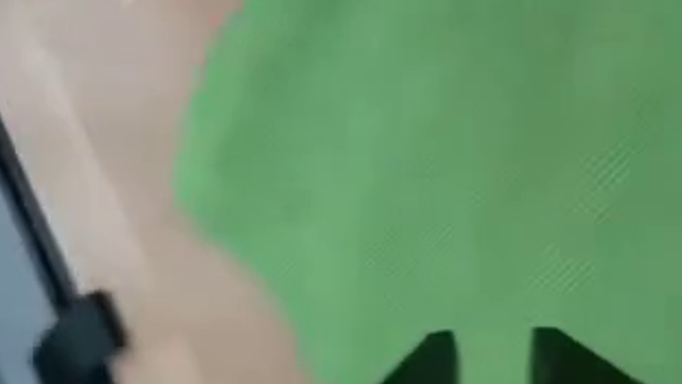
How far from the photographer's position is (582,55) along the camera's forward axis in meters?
0.165

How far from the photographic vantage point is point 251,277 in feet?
0.763

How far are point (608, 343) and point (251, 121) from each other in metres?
0.129

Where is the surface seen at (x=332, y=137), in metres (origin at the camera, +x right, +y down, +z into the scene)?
(-0.002, -0.016, 0.211)

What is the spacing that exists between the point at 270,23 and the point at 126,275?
0.365 ft

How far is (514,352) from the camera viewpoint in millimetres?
176

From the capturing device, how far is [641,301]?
0.513 ft

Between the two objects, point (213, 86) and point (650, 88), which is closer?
point (650, 88)

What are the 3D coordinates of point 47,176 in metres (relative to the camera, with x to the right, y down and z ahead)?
(-0.117, -0.006, 0.300)

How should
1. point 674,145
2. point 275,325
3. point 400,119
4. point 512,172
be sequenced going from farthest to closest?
1. point 275,325
2. point 400,119
3. point 512,172
4. point 674,145

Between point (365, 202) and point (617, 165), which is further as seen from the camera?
point (365, 202)

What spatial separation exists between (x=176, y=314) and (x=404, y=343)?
3.75 inches

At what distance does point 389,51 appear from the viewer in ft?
0.650

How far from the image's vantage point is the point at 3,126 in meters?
0.318

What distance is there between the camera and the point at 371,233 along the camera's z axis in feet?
0.666

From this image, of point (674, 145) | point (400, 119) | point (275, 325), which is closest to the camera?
point (674, 145)

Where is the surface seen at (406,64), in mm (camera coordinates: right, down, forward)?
(18, -34, 195)

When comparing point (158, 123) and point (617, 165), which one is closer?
point (617, 165)

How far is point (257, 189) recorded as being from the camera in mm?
230

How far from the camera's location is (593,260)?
163 mm

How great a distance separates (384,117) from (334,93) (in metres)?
0.019

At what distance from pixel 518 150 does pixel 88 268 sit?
0.602 feet
